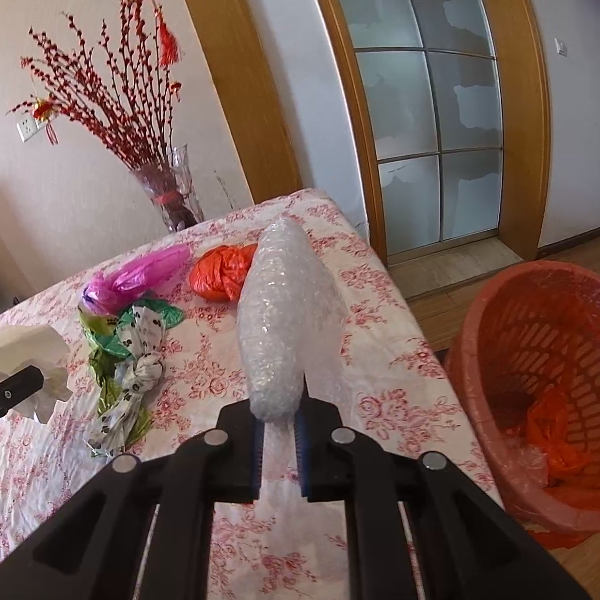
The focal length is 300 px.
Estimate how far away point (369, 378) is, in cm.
20.1
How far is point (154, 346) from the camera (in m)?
0.271
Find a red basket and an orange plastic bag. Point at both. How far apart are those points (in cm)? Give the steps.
Red basket: at (518, 333), depth ≈ 28.0 cm
Orange plastic bag: at (216, 278), depth ≈ 28.5 cm
Gap in the image plane ≈ 36.3 cm
Depth gap = 28.5 - 28.0 = 0.5 cm
Distance = sqrt(gap in the image plane^2 + depth gap^2) = sqrt(36.3^2 + 0.5^2) = 36.3 cm
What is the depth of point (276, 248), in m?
0.132
